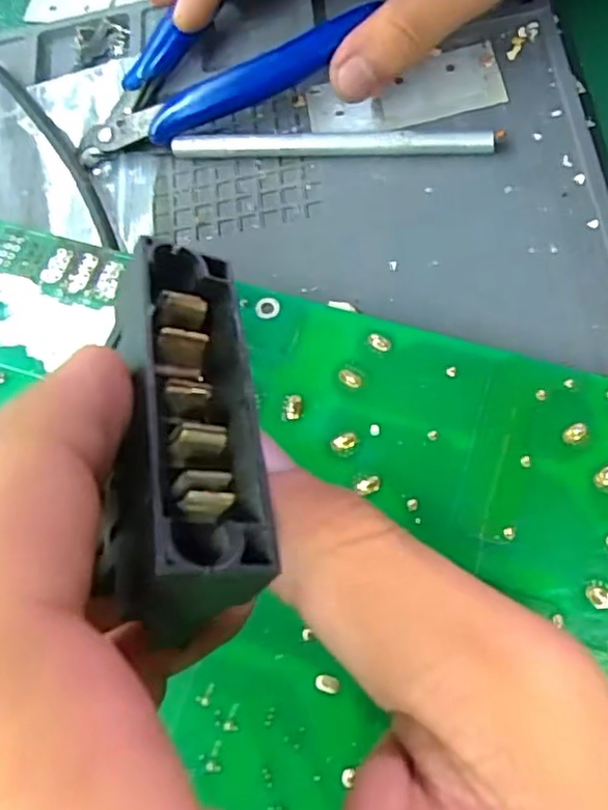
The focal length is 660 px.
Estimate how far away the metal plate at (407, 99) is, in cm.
23.4
